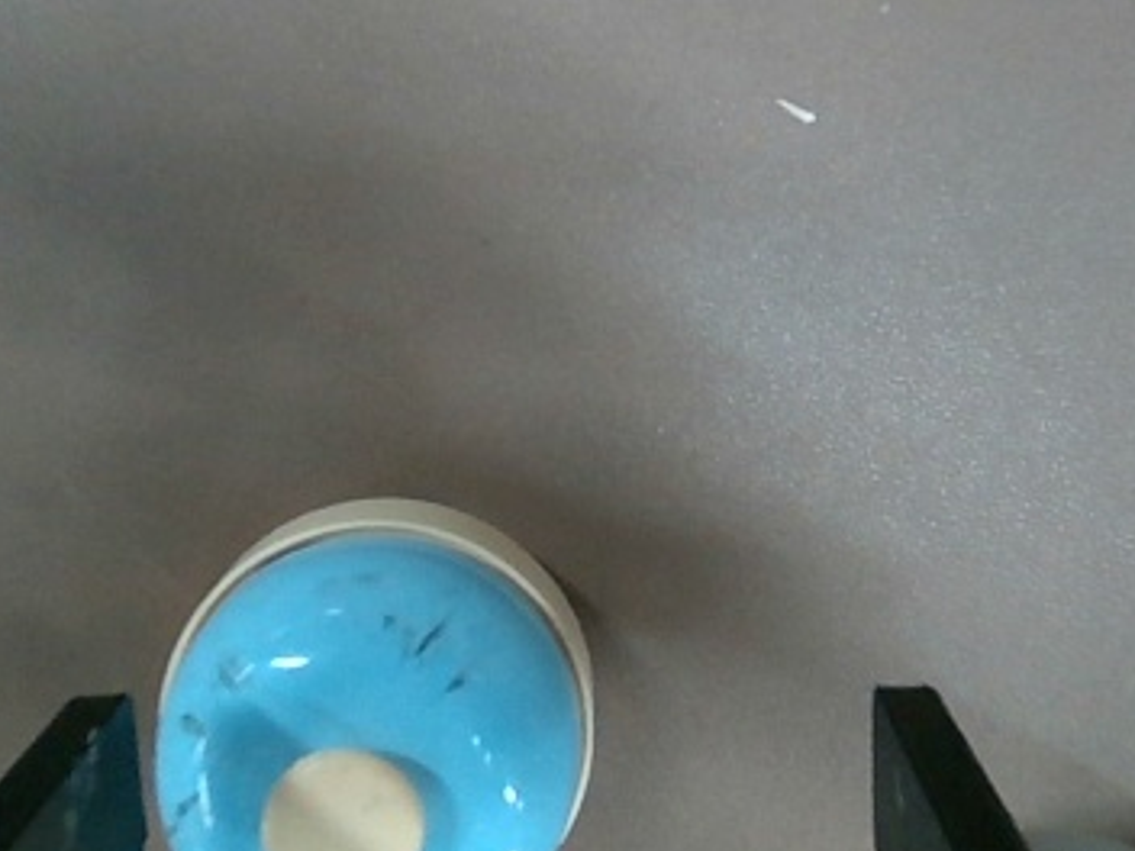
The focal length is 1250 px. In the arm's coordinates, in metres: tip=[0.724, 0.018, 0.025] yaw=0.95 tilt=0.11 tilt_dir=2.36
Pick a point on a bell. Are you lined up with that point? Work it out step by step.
Bell: at (375, 778)
Spot straight below the gripper: (505, 713)
Error right in the image ≈ -0.015 m
Error up in the image ≈ -0.003 m
Image right, in the arm's axes = (cos(yaw), sin(yaw)) = (cos(0.95), sin(0.95)) = (0.582, 0.813)
Image up, in the arm's axes = (-sin(yaw), cos(yaw)) = (-0.813, 0.582)
Move = error right × image right + error up × image up = -0.015 × (0.582, 0.813) + (-0.003) × (-0.813, 0.582) = (-0.006, -0.014) m
Goal = tip + move = (0.724, 0.018) + (-0.006, -0.014) = (0.718, 0.004) m
Length of the move = √((-0.006)² + (-0.014)²) = 0.015 m
Lined up (within 0.02 m)? 0.015 < 0.02, so yes
